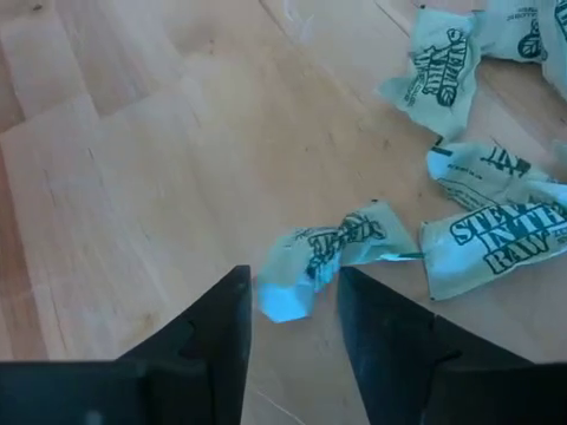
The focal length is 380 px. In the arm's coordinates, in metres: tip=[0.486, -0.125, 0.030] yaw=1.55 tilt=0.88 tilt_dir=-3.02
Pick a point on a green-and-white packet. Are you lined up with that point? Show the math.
Green-and-white packet: at (308, 254)
Spot straight below the gripper: (296, 283)
Gap right in the picture: about 0.004 m
Gap up in the picture: about 0.007 m
Picture right, in the arm's axes = (cos(yaw), sin(yaw)) = (cos(1.55), sin(1.55)) = (0.021, 1.000)
Picture up, in the arm's axes = (-sin(yaw), cos(yaw)) = (-1.000, 0.021)
Move = gap right * picture right + gap up * picture up = 0.004 * (0.021, 1.000) + 0.007 * (-1.000, 0.021) = (-0.007, 0.004) m
New position = tip + move = (0.486, -0.125) + (-0.007, 0.004) = (0.479, -0.121) m
Distance to move = sqrt((-0.007)^2 + 0.004^2) = 0.008 m
Lined up (within 0.02 m)? 0.008 < 0.02, so yes
